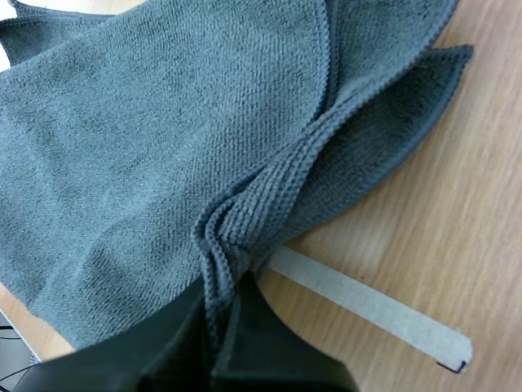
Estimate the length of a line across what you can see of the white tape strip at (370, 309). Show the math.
True size ≈ 1.2 cm
Edges: (365, 319), (380, 292)
Apparent size = √((380 - 365)² + (319 - 292)²) = 31 px
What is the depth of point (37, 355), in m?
0.228
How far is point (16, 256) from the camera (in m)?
0.203
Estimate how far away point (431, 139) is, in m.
0.115
